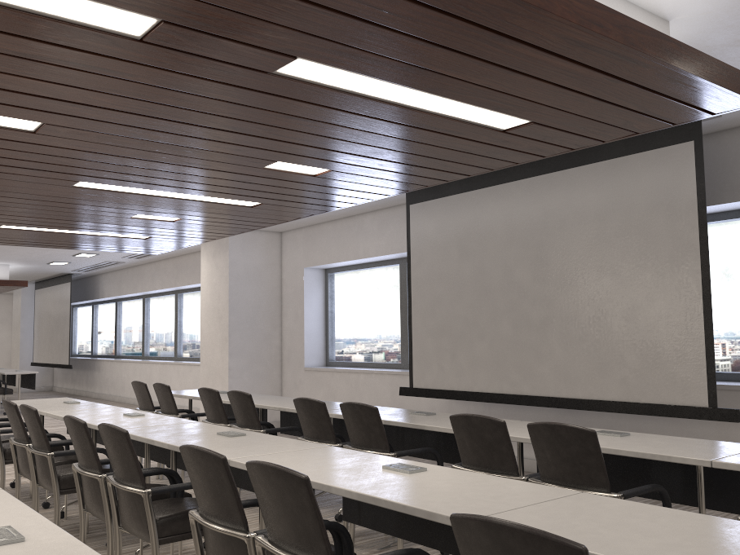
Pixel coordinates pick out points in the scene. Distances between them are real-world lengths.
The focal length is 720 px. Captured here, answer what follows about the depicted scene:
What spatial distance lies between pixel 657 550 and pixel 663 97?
2361mm

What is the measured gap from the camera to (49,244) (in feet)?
27.6

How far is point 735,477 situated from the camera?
139 inches

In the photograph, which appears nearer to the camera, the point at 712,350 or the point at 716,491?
the point at 716,491

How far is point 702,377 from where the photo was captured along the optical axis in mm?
5108

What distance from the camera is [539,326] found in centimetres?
626

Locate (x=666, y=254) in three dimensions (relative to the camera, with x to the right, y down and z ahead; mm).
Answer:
(2214, -171, 5363)

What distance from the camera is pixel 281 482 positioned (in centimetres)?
227

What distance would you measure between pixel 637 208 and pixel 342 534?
3.87 m

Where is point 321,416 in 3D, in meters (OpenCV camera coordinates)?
(-0.32, 0.91, 4.75)

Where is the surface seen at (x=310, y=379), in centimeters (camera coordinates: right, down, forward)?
(-83, 143, 1014)

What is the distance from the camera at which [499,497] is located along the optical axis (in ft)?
8.06

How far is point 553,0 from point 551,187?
12.4 ft

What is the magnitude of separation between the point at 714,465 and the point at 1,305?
2463cm

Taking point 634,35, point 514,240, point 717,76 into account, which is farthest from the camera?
point 514,240

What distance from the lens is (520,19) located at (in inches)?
102

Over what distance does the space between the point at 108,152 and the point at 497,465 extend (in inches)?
114

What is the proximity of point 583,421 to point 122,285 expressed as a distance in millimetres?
12141

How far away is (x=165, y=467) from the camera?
7.67m

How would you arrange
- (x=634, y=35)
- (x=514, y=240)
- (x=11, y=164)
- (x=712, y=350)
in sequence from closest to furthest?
(x=634, y=35) → (x=11, y=164) → (x=712, y=350) → (x=514, y=240)

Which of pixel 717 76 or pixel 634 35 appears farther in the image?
pixel 717 76

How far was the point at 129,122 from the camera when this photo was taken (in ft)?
12.4

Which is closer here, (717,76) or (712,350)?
(717,76)
